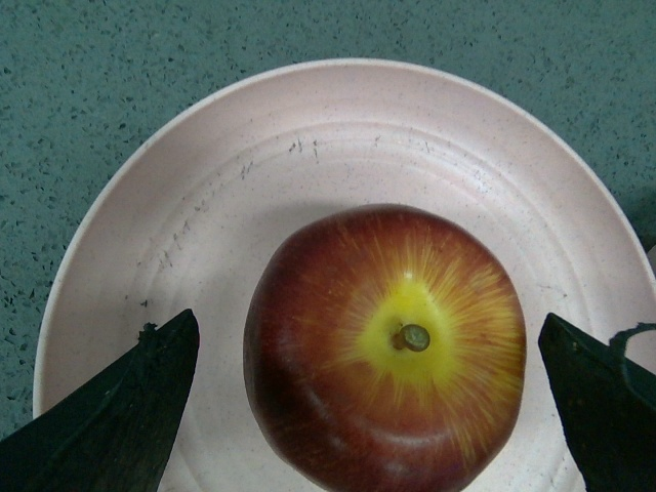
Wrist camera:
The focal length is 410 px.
Find the apple in the camera frame (x right, y down, z forward) and report its coordinates in cm.
(1.3, 1.8, 9.1)
